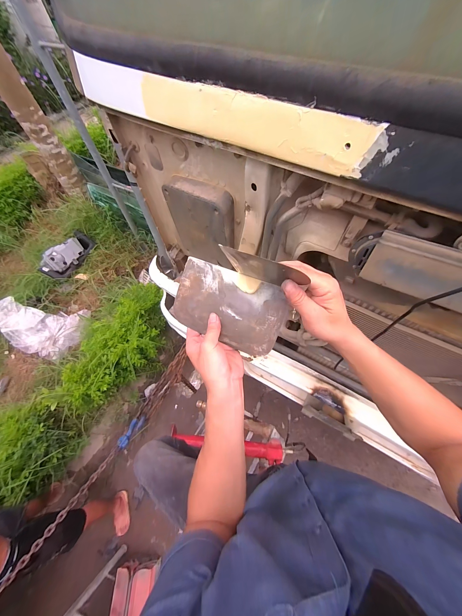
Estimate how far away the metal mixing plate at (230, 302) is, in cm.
37.6
